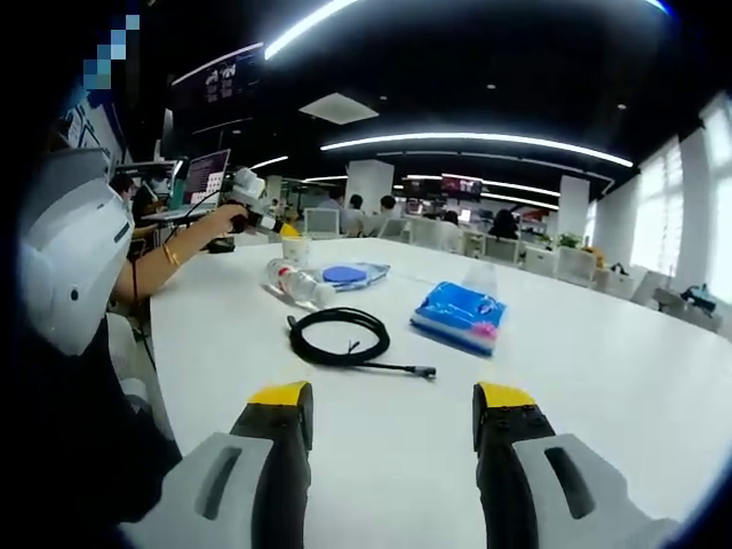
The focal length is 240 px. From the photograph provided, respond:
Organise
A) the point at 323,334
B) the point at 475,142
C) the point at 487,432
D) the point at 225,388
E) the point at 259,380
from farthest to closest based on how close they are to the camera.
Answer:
1. the point at 475,142
2. the point at 323,334
3. the point at 259,380
4. the point at 225,388
5. the point at 487,432

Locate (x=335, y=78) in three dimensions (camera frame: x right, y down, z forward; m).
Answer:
(-0.640, -2.589, 2.320)

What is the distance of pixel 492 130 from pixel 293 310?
431.1 cm

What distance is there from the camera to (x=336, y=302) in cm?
43.0

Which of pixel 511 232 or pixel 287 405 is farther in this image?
pixel 511 232

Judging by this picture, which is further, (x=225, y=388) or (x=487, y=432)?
(x=225, y=388)

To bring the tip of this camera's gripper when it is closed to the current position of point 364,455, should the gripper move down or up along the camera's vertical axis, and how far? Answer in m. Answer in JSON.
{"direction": "down", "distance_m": 0.076}

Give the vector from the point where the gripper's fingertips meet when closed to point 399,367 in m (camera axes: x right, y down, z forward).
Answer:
(0.005, 0.042, 0.123)

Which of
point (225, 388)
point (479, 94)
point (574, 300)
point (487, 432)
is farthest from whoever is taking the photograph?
point (479, 94)

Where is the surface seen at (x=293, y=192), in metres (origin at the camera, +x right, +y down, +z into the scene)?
(-1.934, -1.796, 4.666)

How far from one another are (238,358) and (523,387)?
329 mm

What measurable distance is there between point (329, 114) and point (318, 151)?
1454 mm

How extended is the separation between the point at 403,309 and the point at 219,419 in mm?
348

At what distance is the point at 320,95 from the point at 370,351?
3849 mm

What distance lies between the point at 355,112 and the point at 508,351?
12.932 feet

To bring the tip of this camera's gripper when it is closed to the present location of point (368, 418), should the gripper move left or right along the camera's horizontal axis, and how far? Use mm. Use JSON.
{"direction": "left", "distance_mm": 25}

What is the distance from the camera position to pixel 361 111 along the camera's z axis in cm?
308.5

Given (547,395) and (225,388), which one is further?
(547,395)

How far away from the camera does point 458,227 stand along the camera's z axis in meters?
2.850

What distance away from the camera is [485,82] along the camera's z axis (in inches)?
79.23

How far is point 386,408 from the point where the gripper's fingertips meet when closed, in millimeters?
95

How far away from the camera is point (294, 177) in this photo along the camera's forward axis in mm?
4715

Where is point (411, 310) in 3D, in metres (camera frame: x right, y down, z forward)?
(0.047, 0.059, 0.433)

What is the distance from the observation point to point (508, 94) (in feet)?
6.891

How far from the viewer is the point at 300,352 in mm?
265

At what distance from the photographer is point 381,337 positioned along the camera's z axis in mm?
307

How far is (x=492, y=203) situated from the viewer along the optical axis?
15.343ft
